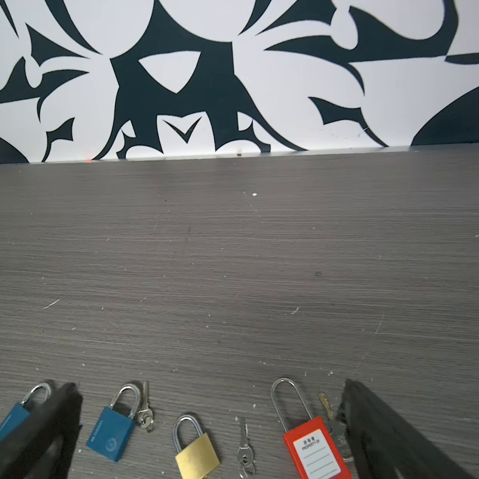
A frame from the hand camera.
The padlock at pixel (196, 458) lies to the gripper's left.
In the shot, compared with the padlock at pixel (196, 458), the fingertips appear higher.
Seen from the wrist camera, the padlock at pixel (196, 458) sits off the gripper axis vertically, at 7.6 inches down.
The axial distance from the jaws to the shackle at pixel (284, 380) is 5.1 inches.
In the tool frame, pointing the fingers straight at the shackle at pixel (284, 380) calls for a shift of 3.1 inches right and 6.4 inches down.
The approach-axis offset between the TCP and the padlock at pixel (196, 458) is 3.1 inches.
